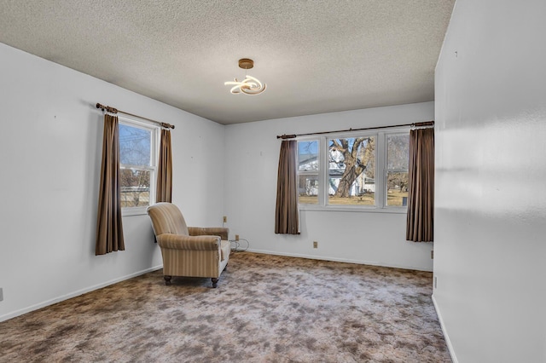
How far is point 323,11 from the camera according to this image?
2.15 metres

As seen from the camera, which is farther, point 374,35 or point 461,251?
point 374,35

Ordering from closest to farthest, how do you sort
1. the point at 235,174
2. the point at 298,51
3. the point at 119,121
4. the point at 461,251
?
the point at 461,251
the point at 298,51
the point at 119,121
the point at 235,174

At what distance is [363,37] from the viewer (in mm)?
2529

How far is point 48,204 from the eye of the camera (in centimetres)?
299

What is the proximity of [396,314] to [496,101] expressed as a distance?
2359 millimetres

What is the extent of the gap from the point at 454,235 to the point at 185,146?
4117 millimetres

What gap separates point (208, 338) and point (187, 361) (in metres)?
0.32

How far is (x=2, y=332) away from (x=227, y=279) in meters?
2.21

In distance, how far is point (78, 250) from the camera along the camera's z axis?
128 inches

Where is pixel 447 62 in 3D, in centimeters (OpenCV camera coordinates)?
(143, -97, 234)

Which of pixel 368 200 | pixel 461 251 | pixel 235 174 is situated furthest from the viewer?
pixel 235 174

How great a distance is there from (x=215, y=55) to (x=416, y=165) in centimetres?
320

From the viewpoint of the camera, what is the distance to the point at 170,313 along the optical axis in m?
2.81

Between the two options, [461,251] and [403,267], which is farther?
[403,267]

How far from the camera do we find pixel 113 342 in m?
2.28

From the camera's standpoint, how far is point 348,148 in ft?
16.2

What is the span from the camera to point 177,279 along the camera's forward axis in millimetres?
3889

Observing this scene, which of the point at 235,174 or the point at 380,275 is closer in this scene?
the point at 380,275

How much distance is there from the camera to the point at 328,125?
16.5 ft

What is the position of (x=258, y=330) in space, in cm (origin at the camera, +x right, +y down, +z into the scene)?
(-12, 130, 250)

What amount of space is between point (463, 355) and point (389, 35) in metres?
2.46

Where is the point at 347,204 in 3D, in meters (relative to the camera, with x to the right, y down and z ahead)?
(1.28, 0.40, 4.89)
